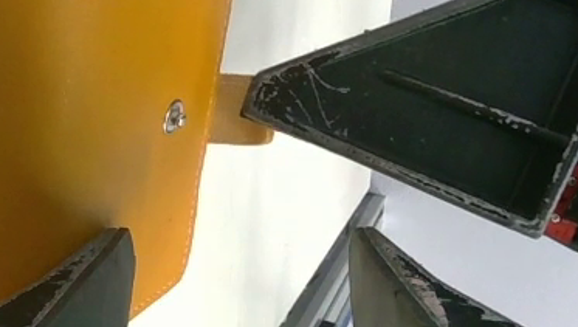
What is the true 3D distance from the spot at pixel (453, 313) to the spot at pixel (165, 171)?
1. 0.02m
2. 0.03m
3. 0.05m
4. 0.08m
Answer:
4.
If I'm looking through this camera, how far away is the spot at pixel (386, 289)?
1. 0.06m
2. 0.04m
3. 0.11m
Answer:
3.
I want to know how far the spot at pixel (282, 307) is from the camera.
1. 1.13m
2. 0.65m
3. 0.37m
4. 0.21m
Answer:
3.
